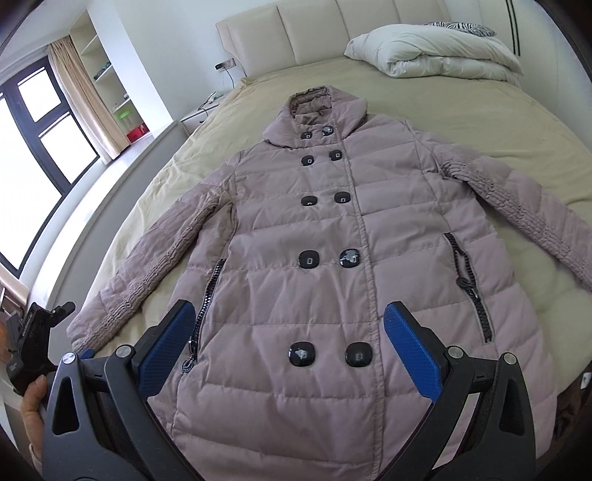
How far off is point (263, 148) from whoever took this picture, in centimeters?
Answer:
52.7cm.
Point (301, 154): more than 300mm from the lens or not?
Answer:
Yep.
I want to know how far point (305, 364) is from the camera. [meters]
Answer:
0.212m.
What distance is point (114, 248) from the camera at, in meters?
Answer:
0.540m.
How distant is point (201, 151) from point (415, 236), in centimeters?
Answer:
75.4cm.
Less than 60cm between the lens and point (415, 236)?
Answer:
Yep.
